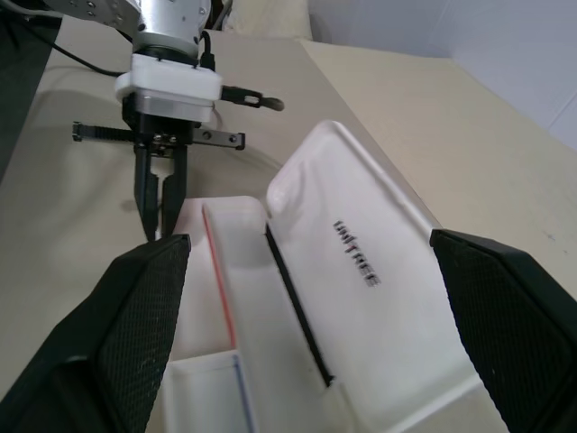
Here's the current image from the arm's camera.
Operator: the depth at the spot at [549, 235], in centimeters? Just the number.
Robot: 41.9
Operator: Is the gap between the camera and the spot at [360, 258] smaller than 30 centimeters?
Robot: yes
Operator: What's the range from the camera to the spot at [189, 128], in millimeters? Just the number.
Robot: 255
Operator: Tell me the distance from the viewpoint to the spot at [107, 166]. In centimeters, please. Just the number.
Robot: 32.8
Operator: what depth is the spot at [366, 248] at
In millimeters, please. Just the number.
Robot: 227
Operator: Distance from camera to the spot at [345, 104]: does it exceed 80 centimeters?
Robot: no
